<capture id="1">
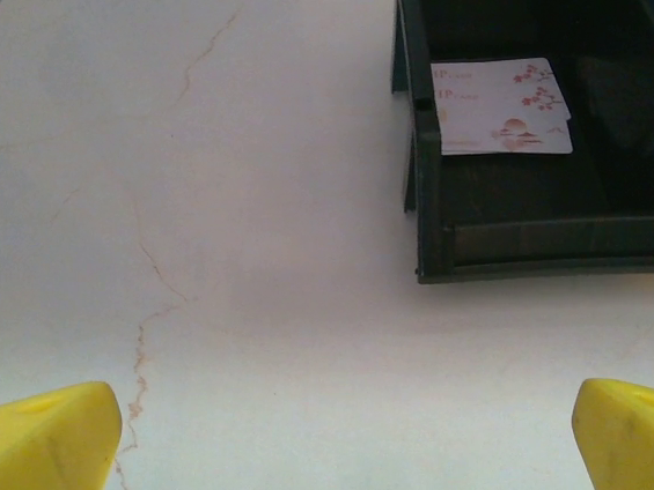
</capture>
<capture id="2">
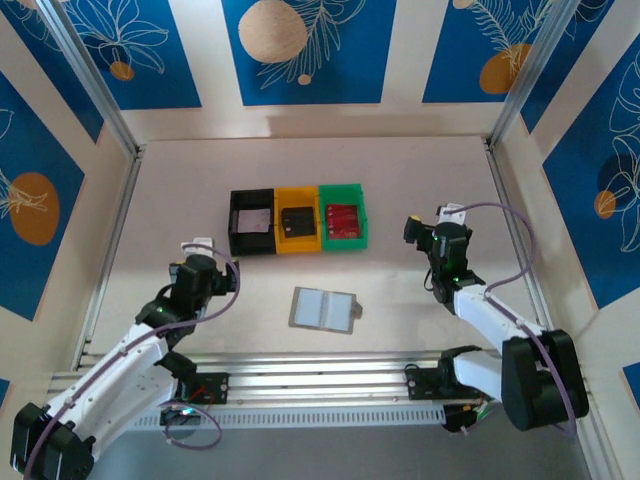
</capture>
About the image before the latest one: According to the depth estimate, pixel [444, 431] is 198 mm from the camera.
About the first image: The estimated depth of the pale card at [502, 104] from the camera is 268 mm.
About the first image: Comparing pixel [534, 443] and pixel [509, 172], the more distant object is pixel [509, 172].
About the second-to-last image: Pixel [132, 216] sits 267 mm from the camera.
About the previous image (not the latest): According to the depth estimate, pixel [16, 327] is 240 mm from the camera.
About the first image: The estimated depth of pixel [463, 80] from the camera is 279 mm.
